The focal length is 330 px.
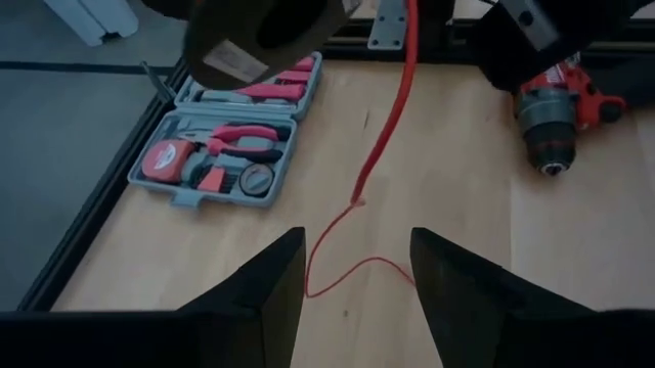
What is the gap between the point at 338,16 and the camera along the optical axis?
109 mm

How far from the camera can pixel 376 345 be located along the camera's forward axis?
298mm

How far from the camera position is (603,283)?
29.2cm

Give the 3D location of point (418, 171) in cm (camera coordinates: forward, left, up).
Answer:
(38.2, -10.2, 1.8)

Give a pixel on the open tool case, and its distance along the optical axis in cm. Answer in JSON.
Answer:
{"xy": [226, 153], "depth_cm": 41.8}

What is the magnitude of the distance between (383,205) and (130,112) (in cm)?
182.0

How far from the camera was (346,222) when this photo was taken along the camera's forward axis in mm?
364

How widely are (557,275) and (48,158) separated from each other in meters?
2.144

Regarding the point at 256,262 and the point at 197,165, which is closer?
the point at 256,262

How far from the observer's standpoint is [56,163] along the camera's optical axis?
164.3 cm

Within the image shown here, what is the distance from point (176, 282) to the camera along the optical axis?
0.361 meters

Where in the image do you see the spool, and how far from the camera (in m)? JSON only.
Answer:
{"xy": [256, 41], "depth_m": 0.095}

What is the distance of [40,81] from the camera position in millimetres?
2041

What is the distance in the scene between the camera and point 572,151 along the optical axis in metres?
0.325

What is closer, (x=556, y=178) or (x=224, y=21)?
(x=224, y=21)

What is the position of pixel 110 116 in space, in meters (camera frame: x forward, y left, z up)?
(1.763, 1.179, 0.380)

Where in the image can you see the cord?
(398, 102)

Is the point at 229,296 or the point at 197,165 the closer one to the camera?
the point at 229,296

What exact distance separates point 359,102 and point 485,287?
406 millimetres

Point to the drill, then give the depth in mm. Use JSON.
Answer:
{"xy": [554, 102], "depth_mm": 338}

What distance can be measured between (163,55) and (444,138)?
2.069m
